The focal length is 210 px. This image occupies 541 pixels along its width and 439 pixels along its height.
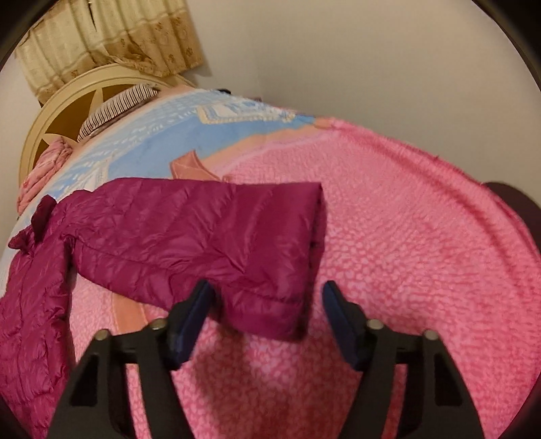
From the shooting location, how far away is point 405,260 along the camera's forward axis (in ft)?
0.455

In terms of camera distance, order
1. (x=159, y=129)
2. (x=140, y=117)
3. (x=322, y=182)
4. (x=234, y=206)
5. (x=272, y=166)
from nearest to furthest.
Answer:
(x=234, y=206), (x=322, y=182), (x=272, y=166), (x=159, y=129), (x=140, y=117)

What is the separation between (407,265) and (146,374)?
0.577 ft

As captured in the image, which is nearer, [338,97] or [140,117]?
[140,117]

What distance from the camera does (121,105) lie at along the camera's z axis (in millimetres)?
901

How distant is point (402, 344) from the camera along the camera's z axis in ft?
0.199

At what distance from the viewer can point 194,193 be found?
0.202 m

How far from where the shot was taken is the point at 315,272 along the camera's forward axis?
0.491ft

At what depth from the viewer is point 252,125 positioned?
0.359 meters

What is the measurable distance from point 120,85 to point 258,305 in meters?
1.793

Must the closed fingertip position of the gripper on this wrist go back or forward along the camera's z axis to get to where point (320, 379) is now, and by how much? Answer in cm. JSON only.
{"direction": "back", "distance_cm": 2.9}

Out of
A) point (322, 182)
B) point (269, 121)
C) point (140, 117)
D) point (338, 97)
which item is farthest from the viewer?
point (338, 97)

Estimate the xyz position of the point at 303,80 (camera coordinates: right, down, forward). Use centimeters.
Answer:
(25.2, -99.0, 108.6)

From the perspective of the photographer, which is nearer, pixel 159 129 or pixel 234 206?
pixel 234 206

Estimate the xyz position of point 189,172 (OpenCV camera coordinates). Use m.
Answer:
(-0.108, -0.083, 0.275)

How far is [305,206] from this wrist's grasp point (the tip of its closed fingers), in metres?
0.065

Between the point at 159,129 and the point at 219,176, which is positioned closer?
the point at 219,176

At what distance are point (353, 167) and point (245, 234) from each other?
165 millimetres

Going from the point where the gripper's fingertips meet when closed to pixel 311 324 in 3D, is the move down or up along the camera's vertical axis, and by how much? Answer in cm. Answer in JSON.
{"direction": "down", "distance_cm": 2.6}

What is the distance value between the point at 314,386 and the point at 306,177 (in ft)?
0.667

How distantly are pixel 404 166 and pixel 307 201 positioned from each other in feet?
0.557

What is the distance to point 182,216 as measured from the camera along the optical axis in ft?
0.596

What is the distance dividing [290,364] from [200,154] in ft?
1.029

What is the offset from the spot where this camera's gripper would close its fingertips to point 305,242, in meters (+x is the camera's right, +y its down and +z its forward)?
(0.025, -0.029, 0.002)

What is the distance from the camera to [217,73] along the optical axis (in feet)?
4.463

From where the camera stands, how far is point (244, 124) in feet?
1.202

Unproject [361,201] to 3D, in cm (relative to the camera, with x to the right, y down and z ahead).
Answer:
(9.5, -2.9, 18.9)
